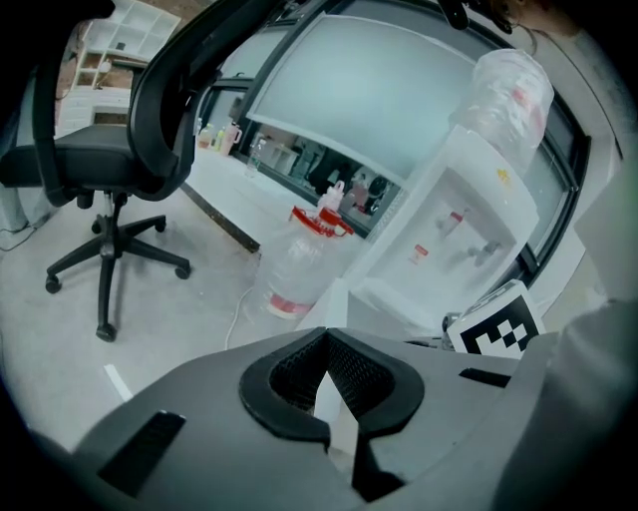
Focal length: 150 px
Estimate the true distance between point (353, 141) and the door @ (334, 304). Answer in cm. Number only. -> 97.3
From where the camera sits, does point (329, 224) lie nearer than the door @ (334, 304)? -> No.
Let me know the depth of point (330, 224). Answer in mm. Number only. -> 422
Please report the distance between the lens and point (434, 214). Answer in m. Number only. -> 0.274
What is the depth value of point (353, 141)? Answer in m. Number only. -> 0.806
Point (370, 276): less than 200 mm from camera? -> No.
